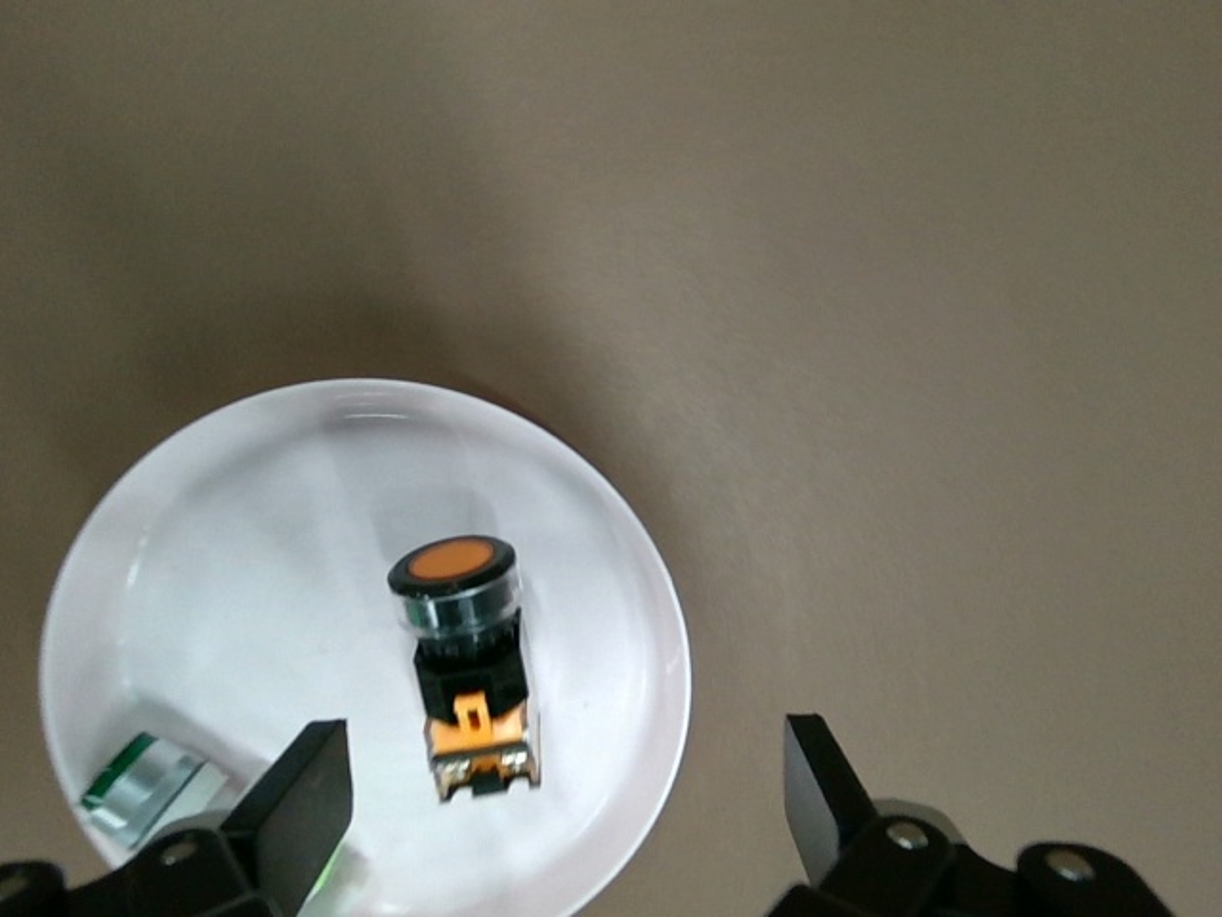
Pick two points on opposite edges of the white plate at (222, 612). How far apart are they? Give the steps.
Actual size: about 18.2 cm
Edge pixels: (44, 644), (688, 650)
Size in the image = sqrt((688 - 44)^2 + (650 - 644)^2) = 644 px
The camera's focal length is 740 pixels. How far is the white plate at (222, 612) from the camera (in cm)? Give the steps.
Distance from the camera = focal length * actual size / size in the image = 740 * 18.2 / 644 = 20.9 cm
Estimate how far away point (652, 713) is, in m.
0.234
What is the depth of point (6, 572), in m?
0.219
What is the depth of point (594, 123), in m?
0.214
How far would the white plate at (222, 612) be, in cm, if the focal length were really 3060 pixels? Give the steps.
Distance from the camera = focal length * actual size / size in the image = 3060 * 18.2 / 644 = 86.5 cm
